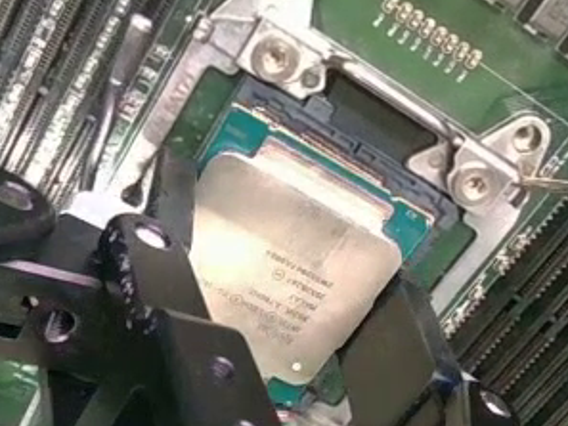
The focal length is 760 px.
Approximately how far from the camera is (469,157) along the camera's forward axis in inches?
6.00

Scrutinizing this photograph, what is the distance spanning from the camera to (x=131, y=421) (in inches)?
3.45

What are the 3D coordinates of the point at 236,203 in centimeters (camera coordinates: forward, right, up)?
(13.9, -0.9, 0.2)

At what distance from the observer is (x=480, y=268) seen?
16.6 cm

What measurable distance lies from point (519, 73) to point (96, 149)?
0.08m

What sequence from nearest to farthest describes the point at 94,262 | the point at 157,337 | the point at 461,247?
the point at 157,337
the point at 94,262
the point at 461,247

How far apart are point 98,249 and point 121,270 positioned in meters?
0.01

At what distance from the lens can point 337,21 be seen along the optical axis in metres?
0.15

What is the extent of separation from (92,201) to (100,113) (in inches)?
1.25

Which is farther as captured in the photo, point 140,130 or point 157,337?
point 140,130

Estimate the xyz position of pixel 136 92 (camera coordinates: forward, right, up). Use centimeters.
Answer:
(14.9, -2.9, 2.3)

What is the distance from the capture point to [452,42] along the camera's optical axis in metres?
0.15

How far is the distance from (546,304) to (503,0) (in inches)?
2.63

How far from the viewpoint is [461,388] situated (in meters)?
0.12

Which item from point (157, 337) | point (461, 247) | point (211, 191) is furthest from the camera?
point (461, 247)

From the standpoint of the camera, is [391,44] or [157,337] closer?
[157,337]

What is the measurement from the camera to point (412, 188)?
15.6 centimetres

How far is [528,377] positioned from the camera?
175mm

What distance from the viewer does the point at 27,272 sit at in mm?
97

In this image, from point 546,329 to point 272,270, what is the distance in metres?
0.07

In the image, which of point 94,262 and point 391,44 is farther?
point 391,44

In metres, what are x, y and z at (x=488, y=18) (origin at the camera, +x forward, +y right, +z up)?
(0.148, 0.038, 0.036)

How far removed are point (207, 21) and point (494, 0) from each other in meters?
0.05
